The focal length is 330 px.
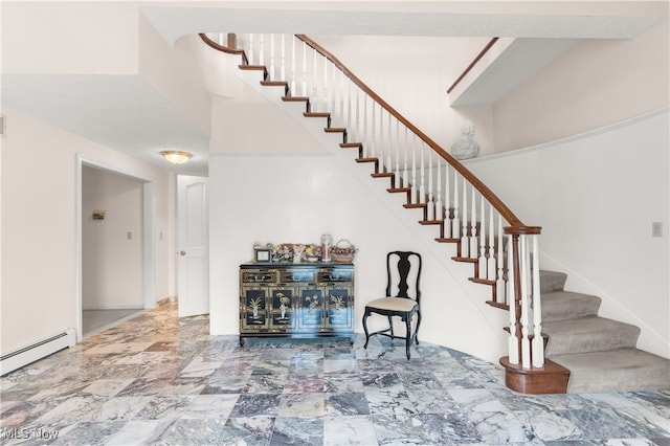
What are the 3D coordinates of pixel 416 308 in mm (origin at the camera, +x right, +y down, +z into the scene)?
(891, 937, 3643)

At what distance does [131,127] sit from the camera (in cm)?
353

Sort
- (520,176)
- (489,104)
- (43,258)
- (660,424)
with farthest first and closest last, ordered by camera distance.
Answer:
(489,104)
(520,176)
(43,258)
(660,424)

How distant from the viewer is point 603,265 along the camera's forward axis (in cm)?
324

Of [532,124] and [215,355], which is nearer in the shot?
[215,355]

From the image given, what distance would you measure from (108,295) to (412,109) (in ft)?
19.1

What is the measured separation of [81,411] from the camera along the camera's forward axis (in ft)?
7.84

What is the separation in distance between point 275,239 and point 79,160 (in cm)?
244

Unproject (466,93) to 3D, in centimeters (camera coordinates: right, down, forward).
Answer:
(193, -190, 488)

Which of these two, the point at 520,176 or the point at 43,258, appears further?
the point at 520,176

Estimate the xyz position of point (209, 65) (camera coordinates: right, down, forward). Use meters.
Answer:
(-1.46, -1.83, 3.86)

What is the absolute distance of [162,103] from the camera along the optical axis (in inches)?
114

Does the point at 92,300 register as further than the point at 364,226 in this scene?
Yes

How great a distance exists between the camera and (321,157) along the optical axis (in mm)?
4160

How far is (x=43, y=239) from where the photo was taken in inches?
133

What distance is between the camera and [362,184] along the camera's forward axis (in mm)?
4148

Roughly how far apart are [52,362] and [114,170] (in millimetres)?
2445

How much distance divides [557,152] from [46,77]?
4764 millimetres

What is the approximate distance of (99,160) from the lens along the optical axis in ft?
13.8

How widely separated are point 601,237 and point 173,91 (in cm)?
428

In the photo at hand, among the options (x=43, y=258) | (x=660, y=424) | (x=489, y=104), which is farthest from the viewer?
(x=489, y=104)

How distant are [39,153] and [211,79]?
6.27 feet

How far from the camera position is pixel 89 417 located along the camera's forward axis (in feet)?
7.62
